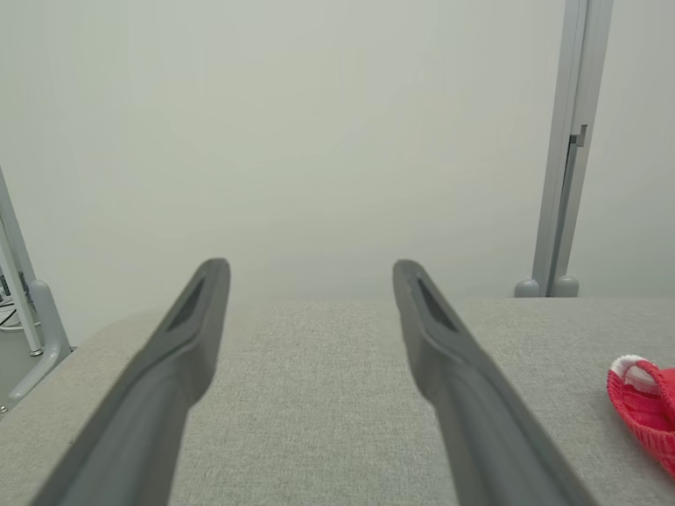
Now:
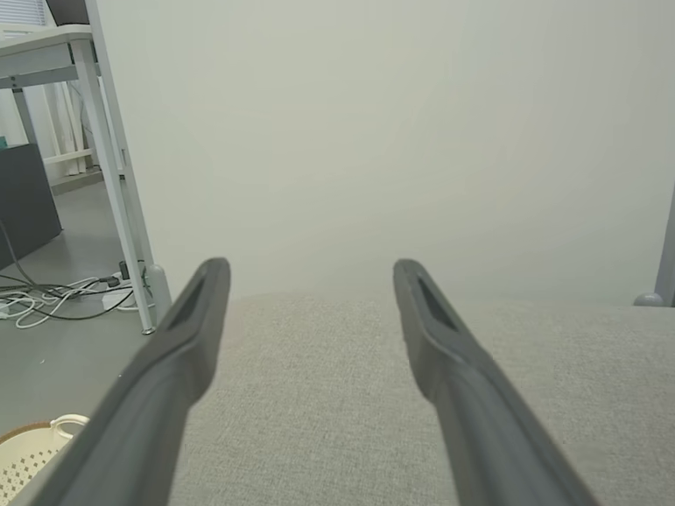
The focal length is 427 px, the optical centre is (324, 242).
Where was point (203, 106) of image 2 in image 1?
[81, 105]
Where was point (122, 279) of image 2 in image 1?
[4, 295]
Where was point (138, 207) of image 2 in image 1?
[14, 218]
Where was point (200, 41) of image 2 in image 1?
[74, 34]
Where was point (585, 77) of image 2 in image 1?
[465, 81]
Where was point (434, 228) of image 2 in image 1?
[334, 229]
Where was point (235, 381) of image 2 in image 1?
hidden
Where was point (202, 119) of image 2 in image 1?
[81, 119]
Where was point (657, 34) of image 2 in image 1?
[527, 41]
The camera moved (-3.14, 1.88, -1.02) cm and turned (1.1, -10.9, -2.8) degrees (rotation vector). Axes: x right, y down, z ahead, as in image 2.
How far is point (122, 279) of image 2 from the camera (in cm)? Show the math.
Same point in image 1: (4, 295)
Lens distortion: too large to triangulate
Estimated depth ≈ 140.3 cm
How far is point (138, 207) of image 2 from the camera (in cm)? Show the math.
Same point in image 1: (14, 218)
Lens distortion: too large to triangulate
Estimated depth ≈ 91.8 cm
